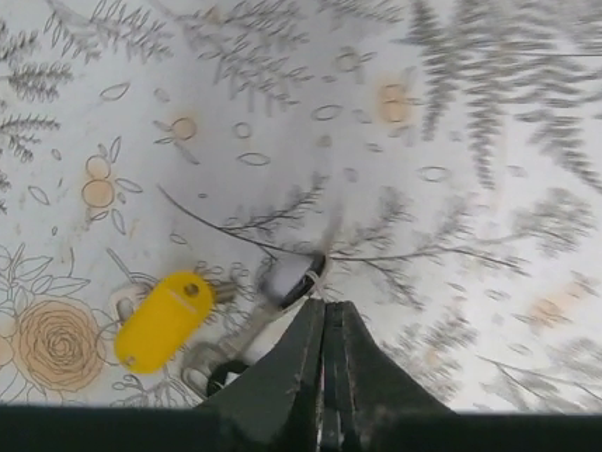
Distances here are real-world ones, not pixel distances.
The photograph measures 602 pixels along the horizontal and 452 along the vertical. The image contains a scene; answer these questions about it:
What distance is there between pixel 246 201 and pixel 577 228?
0.400 feet

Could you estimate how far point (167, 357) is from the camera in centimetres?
21.4

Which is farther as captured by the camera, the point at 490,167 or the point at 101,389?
the point at 101,389

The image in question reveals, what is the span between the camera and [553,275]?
0.638 feet

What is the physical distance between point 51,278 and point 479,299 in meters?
0.167

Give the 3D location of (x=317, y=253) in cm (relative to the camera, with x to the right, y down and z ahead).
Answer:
(0.7, 1.0, 20.5)

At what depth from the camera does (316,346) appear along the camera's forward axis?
0.350 feet

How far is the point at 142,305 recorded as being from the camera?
212mm

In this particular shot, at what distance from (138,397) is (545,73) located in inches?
7.80

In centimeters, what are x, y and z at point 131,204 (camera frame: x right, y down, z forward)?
(-6.4, -0.8, 21.3)

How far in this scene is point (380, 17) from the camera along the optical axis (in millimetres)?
193

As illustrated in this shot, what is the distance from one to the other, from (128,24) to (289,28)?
0.195 ft

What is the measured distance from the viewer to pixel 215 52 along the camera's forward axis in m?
0.202

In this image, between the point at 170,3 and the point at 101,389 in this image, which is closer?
the point at 170,3

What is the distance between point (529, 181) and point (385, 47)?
2.78 inches

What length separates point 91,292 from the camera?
0.718 ft

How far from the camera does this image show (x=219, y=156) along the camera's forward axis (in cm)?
20.6

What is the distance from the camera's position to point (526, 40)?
0.187m

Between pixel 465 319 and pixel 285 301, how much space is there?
0.068m

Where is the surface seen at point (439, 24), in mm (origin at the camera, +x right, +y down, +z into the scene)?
(49, -70, 190)
